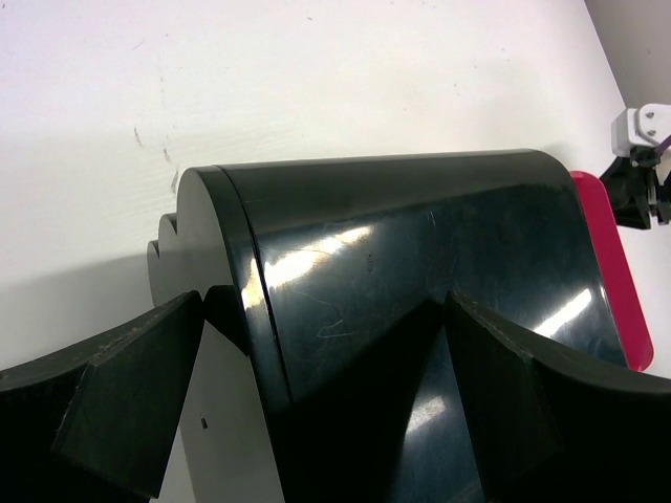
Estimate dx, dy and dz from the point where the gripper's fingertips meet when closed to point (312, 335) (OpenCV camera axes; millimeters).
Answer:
(-1, 7, -22)

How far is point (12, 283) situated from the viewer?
0.24 m

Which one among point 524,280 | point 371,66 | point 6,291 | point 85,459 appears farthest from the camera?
point 371,66

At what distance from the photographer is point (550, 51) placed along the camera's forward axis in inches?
23.12

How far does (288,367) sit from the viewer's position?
0.398 feet

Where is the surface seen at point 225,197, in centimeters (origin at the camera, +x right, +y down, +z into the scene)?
(-3.5, -1.7, 12.6)

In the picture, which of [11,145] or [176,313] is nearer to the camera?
[176,313]

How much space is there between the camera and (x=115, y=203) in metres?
0.27

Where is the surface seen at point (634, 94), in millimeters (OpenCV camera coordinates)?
(525, -279, 722)

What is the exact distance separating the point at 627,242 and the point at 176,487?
2.085 ft

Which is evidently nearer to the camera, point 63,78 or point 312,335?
point 312,335

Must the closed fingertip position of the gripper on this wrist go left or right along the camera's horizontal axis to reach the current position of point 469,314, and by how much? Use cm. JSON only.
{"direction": "right", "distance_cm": 4.6}

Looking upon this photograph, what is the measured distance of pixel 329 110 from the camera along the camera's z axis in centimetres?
37.2

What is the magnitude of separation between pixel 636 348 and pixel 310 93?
1.095ft

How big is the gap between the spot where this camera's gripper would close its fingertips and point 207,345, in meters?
0.05

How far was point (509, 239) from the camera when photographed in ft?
0.58

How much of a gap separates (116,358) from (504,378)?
3.55 inches

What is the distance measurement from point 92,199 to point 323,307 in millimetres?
212

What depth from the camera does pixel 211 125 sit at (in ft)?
1.03

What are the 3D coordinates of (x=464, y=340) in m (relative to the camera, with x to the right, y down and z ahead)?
(0.039, 0.027, 0.128)

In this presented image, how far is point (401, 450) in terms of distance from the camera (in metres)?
0.14

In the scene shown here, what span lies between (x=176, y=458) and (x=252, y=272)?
203 millimetres

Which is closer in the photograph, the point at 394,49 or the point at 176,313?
the point at 176,313

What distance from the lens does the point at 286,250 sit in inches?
5.02

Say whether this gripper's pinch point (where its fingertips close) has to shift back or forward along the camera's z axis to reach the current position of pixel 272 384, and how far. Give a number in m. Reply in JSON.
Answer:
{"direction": "back", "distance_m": 0.031}

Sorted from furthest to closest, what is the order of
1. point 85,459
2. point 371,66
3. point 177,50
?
point 371,66, point 177,50, point 85,459

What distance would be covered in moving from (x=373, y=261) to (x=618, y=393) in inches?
3.55
